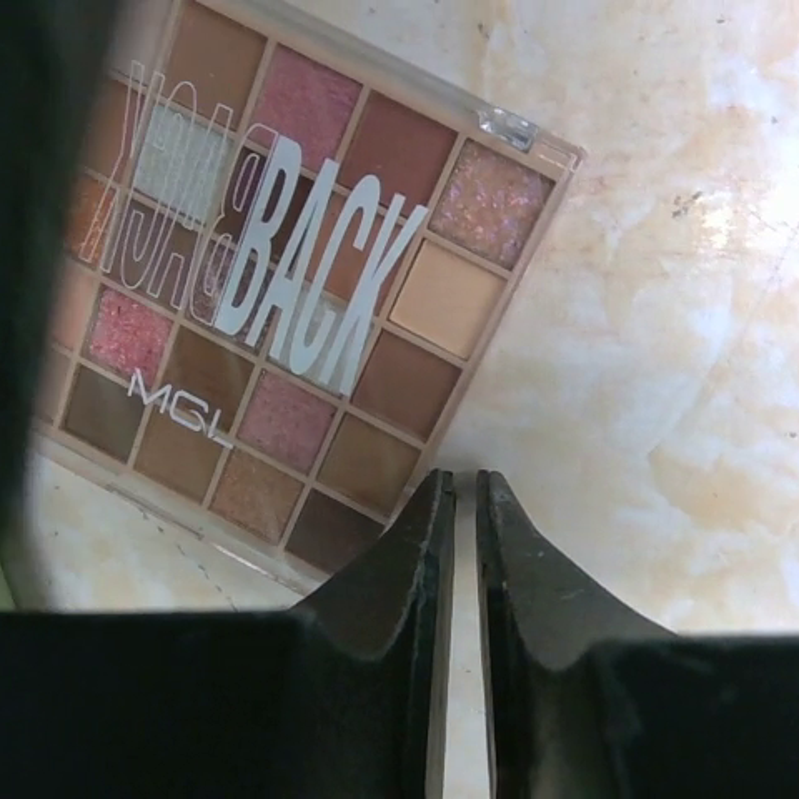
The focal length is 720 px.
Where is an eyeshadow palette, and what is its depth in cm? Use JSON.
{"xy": [317, 200], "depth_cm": 14.1}
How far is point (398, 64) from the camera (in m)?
0.132
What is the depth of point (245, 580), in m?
0.170
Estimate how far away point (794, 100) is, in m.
0.122
